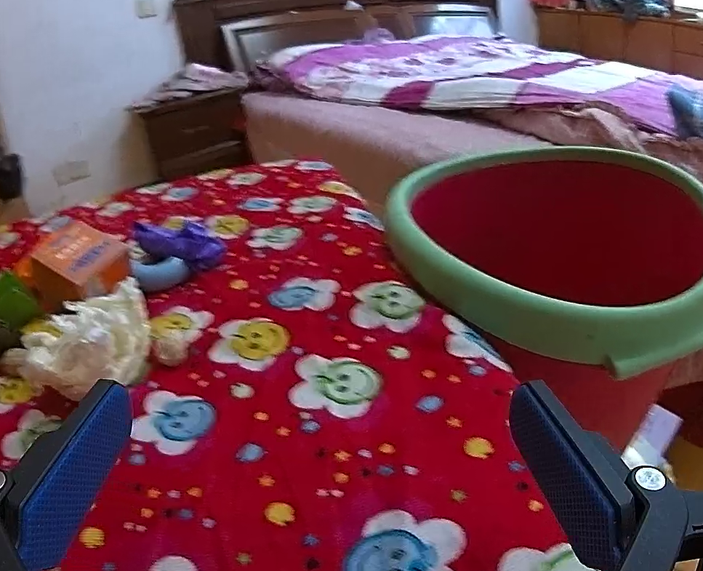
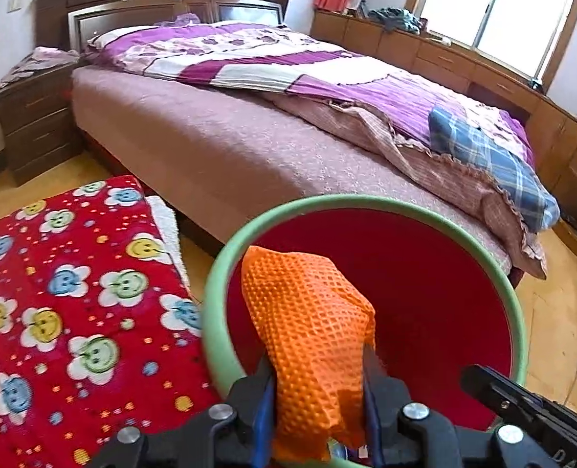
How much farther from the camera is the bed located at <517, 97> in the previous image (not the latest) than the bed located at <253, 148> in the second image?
0.212 meters
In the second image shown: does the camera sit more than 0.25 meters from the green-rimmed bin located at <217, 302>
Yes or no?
No
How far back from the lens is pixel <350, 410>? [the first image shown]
Approx. 0.179 meters
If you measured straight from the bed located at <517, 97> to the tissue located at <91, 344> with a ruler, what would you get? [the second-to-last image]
Approx. 0.952 meters
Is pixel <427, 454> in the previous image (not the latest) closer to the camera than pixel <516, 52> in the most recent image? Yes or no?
Yes
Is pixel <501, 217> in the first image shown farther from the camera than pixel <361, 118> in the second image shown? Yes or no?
No
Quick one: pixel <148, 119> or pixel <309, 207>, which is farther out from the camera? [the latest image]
Pixel <148, 119>
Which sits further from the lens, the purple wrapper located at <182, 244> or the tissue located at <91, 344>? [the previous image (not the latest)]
The purple wrapper
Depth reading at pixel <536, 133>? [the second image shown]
Approx. 1.851 meters
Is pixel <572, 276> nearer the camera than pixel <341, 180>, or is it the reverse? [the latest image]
Pixel <341, 180>
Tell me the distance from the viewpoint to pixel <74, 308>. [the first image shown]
Approx. 0.193 meters
